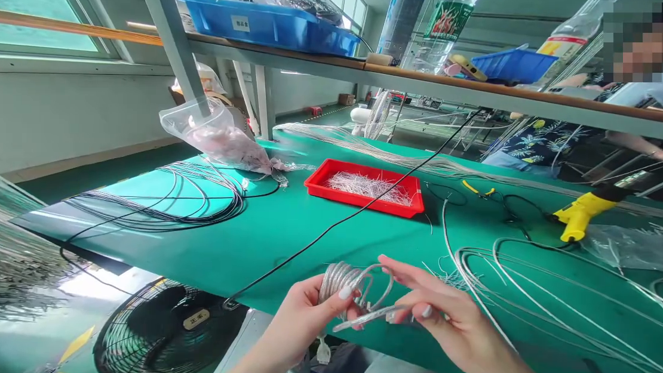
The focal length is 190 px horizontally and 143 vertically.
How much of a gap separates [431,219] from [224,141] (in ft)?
2.398

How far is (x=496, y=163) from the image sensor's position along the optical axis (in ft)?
3.786

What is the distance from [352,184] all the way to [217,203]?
398 millimetres

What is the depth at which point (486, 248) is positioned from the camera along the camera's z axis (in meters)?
0.504

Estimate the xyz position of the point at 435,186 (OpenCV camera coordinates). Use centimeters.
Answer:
(43.7, 0.3, 78.3)

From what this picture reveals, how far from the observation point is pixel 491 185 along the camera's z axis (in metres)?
0.864

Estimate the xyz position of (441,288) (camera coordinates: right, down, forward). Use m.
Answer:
(0.112, 0.138, 0.183)

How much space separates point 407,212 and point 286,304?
44.8cm

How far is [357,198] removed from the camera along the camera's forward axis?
1.843 ft

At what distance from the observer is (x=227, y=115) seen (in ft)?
2.019

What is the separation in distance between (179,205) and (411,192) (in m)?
0.710

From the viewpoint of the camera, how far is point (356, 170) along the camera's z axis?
0.728 metres

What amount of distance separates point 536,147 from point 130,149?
335.1 centimetres

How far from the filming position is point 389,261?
8.69 inches

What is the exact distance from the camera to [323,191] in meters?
0.589

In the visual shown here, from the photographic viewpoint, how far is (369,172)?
723 millimetres

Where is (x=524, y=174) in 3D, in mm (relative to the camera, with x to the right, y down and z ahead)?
(1076, -90, 1018)

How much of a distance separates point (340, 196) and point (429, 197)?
0.372 m
